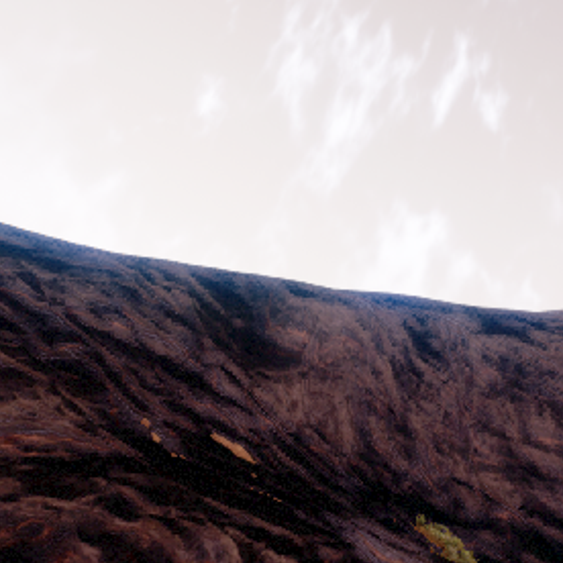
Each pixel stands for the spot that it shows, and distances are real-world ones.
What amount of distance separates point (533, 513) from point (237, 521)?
16.9ft

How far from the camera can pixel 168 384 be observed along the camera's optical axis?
5.25 meters

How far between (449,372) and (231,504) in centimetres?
596

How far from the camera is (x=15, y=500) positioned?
3.00 metres

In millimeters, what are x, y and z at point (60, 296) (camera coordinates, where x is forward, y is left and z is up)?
(5664, 1875, -138)

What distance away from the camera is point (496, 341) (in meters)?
10.0

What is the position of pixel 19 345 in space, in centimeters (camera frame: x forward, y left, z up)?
(454, 177, -44)

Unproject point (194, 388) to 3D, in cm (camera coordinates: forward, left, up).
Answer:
(551, 71, -90)

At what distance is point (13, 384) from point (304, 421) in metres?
3.21

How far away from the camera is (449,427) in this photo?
8.09 meters

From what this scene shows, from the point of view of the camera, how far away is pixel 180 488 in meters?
3.50

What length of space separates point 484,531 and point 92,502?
15.8ft

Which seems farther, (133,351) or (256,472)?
(133,351)

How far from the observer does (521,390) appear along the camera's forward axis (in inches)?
362

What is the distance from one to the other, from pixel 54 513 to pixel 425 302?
8960mm

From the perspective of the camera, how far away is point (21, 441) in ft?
11.3

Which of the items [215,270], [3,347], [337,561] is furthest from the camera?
[215,270]

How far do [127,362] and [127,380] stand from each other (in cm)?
31

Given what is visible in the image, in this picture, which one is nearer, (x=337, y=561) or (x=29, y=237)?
(x=337, y=561)

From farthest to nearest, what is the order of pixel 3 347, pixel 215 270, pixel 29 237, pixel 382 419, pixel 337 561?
pixel 215 270 → pixel 382 419 → pixel 29 237 → pixel 3 347 → pixel 337 561

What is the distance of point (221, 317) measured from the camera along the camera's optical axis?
720 cm

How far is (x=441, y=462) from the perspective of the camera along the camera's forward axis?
748 centimetres
